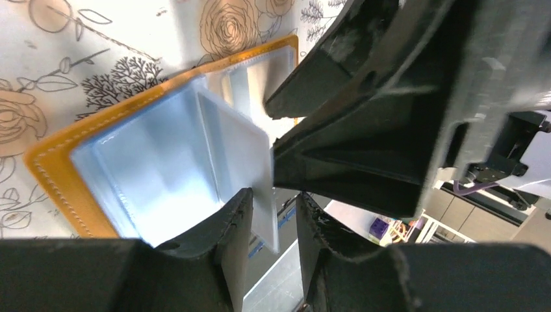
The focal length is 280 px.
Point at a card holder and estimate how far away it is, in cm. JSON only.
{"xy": [140, 169], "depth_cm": 14.4}
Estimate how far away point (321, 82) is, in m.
0.17
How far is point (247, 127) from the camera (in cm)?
12.6
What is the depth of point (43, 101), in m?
0.10
